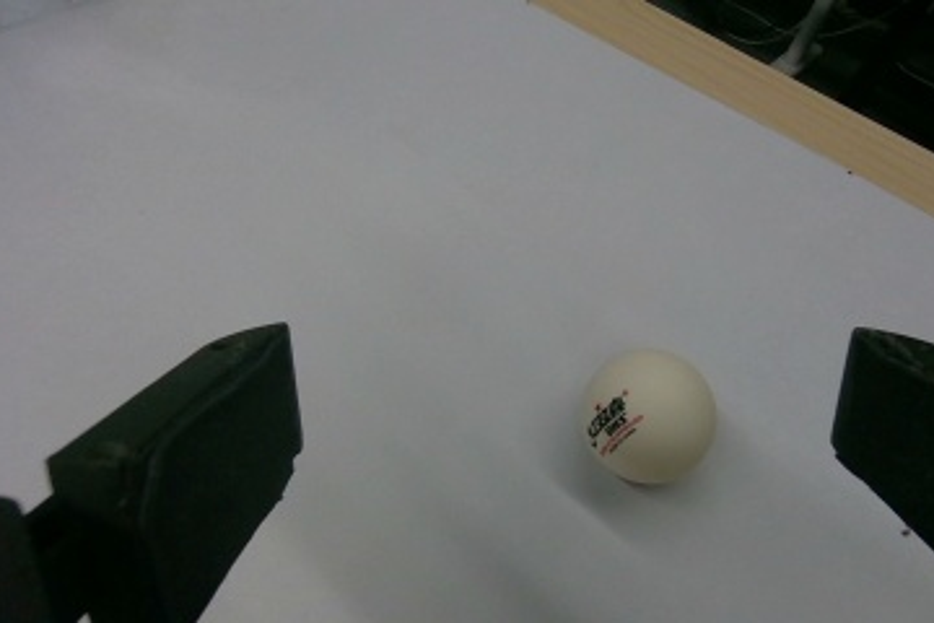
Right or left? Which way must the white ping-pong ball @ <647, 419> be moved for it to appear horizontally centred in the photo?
left
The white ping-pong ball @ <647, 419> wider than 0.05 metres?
No.
